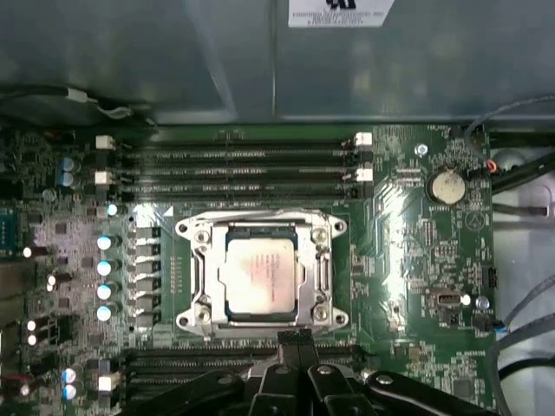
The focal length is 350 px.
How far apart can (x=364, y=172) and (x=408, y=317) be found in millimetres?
93

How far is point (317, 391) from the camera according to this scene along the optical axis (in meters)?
0.10

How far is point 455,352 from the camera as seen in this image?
20.8 cm

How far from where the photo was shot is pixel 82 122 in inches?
8.00

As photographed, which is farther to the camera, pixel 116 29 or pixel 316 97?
pixel 316 97

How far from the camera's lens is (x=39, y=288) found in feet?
0.67

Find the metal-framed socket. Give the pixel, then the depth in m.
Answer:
[198,289], 0.202 m

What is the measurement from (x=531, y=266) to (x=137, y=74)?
0.26 meters

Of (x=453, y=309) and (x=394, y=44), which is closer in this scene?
(x=394, y=44)

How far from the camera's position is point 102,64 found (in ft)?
0.46

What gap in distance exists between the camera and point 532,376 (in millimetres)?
220

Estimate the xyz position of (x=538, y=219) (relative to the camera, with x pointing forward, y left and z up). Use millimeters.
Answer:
(225, -174, -5)

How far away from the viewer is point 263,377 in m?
0.10

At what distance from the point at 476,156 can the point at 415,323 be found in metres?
0.11

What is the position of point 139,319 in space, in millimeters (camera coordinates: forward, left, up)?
(199, 79, -63)

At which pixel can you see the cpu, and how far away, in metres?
[259, 276], 0.200 metres

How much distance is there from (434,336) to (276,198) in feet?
0.42

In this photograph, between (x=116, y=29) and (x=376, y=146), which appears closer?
(x=116, y=29)

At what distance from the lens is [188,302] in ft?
0.68
